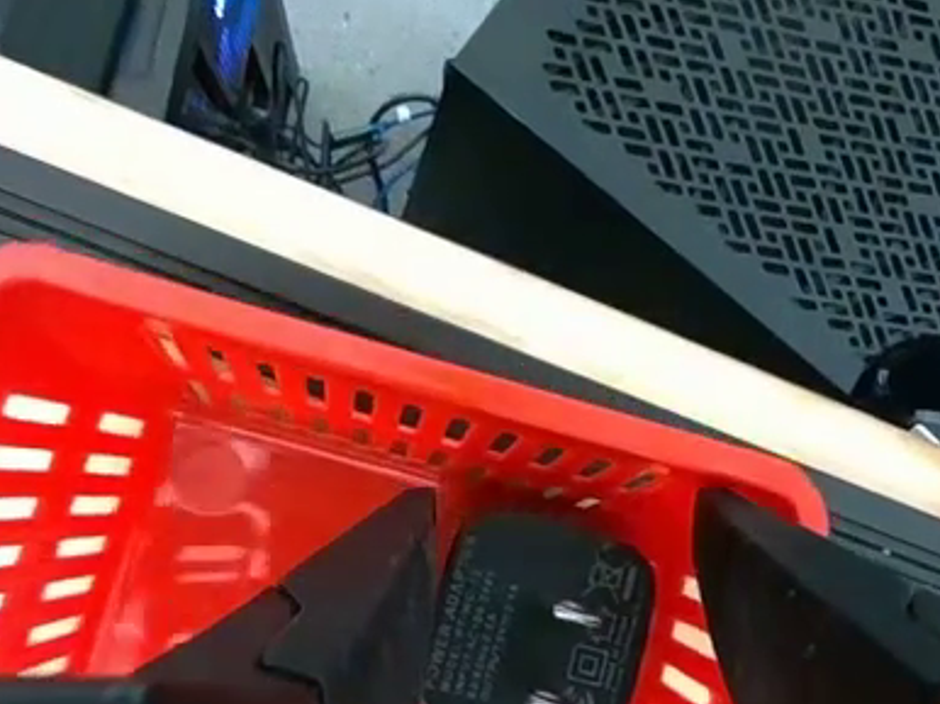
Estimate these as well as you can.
| the black plug adapter at [534, 629] from gripper fingertips | 1.9 centimetres |
